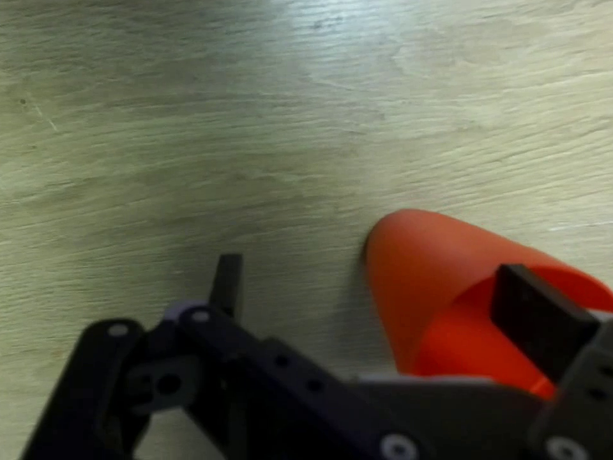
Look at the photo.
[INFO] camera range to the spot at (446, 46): 27.2 centimetres
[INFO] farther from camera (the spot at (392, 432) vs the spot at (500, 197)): The spot at (500, 197)
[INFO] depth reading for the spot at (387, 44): 26.8 centimetres
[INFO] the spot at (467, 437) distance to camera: 8.4 centimetres
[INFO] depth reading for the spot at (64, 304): 28.9 centimetres
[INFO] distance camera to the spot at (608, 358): 10.0 centimetres
